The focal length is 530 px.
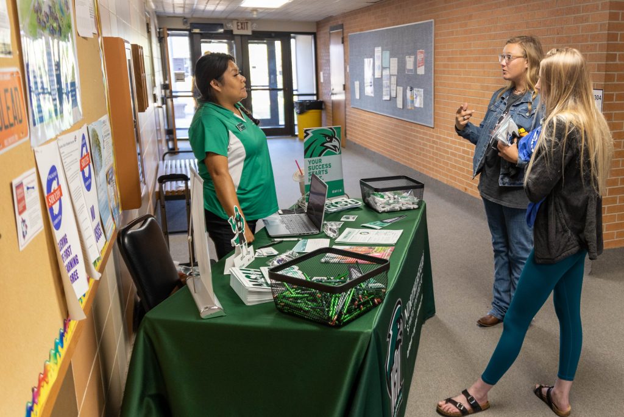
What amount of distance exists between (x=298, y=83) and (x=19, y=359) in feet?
37.2

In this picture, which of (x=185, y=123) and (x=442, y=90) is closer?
(x=442, y=90)

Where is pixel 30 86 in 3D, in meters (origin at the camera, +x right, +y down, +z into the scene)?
(-0.59, -0.25, 1.12)

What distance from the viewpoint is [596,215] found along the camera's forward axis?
2062 millimetres

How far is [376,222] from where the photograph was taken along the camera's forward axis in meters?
2.70

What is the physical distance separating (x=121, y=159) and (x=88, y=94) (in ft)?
2.05

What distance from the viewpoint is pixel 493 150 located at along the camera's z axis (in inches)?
114

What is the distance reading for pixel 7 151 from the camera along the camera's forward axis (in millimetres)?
942

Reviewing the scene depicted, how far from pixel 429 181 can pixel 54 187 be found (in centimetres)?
588

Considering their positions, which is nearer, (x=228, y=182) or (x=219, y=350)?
(x=219, y=350)

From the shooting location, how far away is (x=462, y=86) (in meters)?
5.74

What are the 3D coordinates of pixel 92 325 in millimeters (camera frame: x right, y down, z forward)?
(-761, 404, 1852)

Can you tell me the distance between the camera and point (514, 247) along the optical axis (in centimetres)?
291

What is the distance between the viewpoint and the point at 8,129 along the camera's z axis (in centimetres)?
95

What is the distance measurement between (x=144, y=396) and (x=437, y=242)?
341 cm

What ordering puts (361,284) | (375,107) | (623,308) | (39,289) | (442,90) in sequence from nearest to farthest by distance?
(39,289)
(361,284)
(623,308)
(442,90)
(375,107)

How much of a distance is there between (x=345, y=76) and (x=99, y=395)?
28.4ft

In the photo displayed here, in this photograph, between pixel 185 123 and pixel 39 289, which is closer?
pixel 39 289

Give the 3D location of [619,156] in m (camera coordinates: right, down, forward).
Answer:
(2.27, -0.38, 3.94)

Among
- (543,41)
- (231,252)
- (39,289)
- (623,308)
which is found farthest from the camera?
(543,41)

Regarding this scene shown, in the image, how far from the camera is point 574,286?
2.18 meters

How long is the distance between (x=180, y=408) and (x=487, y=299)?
7.98 feet

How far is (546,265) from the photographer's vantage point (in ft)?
6.84
